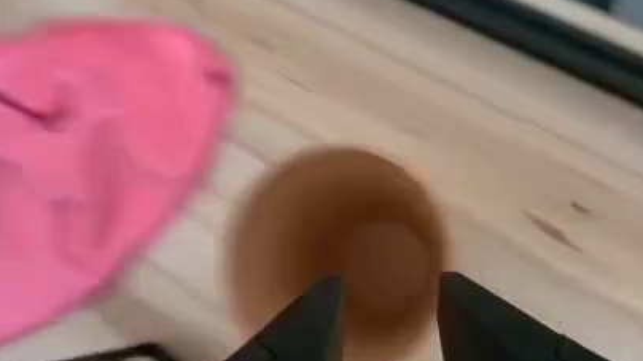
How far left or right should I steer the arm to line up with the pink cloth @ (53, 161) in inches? 8.0 left
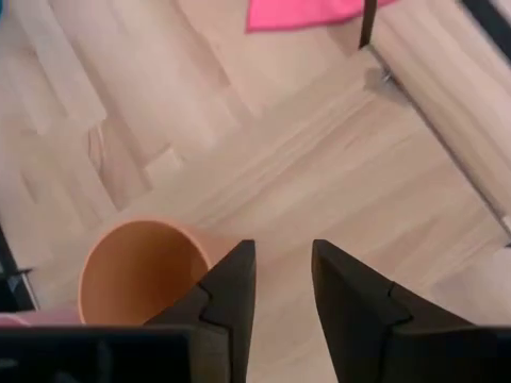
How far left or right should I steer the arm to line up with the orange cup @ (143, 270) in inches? 3.6 left
